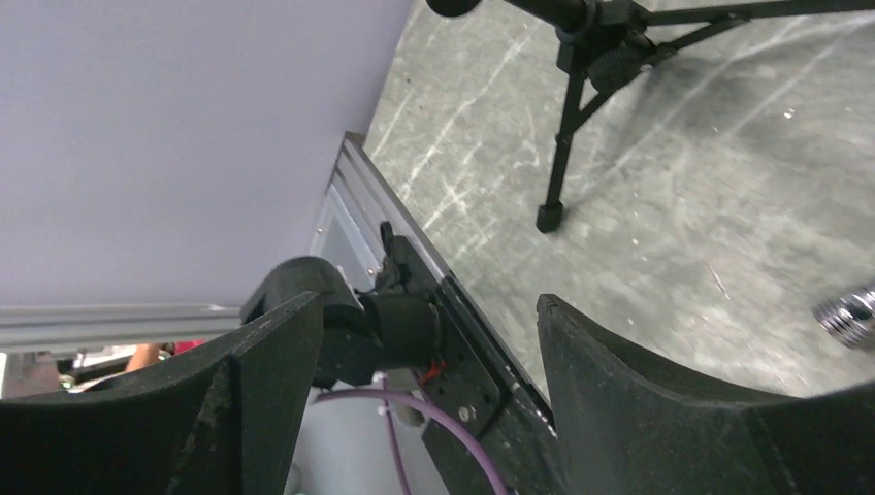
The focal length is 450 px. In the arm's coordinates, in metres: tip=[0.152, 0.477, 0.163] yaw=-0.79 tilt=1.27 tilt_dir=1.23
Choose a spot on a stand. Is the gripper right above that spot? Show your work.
Stand: at (609, 52)
Going straight down, the gripper lands at: (667, 307)
Gap right in the image ~ 0.016 m (measured in the arm's xy plane; from this camera angle, the point appears left of the landing spot)
Gap up in the image ~ 0.115 m
Image right, in the arm's axes = (cos(yaw), sin(yaw)) = (cos(-0.79), sin(-0.79)) = (0.704, -0.710)
Image up, in the arm's axes = (-sin(yaw), cos(yaw)) = (0.710, 0.704)
Move = gap right * image right + gap up * image up = 0.016 * (0.704, -0.710) + 0.115 * (0.710, 0.704) = (0.093, 0.070) m
Target = tip + move = (0.152, 0.477) + (0.093, 0.070) = (0.245, 0.547) m
Distance to move = sqrt(0.093**2 + 0.070**2) = 0.116 m
Lined up (within 0.02 m)? 0.116 >= 0.02, so no
